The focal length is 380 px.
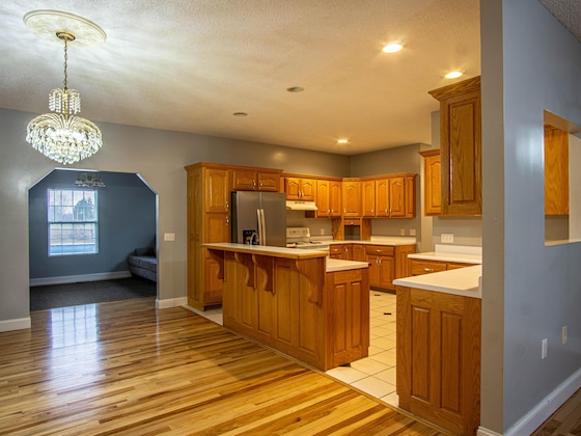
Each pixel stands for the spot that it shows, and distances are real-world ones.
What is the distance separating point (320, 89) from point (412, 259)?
234cm

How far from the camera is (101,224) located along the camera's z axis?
900 centimetres

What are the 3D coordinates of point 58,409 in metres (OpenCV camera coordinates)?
(-1.64, 1.35, 2.69)

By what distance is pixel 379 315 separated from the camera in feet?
17.4

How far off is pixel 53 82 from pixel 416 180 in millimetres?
5722

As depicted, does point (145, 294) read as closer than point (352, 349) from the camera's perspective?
No

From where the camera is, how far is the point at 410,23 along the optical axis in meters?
2.70

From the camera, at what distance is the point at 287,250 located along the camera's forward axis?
3453mm

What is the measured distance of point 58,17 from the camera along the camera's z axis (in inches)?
99.0

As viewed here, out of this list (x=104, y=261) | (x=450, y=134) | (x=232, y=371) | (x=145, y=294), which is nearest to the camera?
(x=450, y=134)

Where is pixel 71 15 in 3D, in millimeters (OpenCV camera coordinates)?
(-1465, -1354, 2525)

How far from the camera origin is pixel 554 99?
2615 mm

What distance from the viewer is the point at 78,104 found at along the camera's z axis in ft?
10.2

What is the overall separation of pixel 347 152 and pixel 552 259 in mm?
5634

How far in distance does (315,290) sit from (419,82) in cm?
234

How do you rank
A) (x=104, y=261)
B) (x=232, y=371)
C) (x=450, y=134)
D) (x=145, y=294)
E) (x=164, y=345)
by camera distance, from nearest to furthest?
(x=450, y=134) → (x=232, y=371) → (x=164, y=345) → (x=145, y=294) → (x=104, y=261)

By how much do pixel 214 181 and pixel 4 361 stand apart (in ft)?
10.5

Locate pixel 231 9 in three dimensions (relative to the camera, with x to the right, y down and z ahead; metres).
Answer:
(-0.38, -1.36, 2.50)

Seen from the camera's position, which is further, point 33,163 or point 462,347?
point 33,163

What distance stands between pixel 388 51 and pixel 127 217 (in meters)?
8.01

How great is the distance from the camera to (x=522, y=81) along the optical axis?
224cm

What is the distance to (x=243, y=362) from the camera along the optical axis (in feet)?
11.7
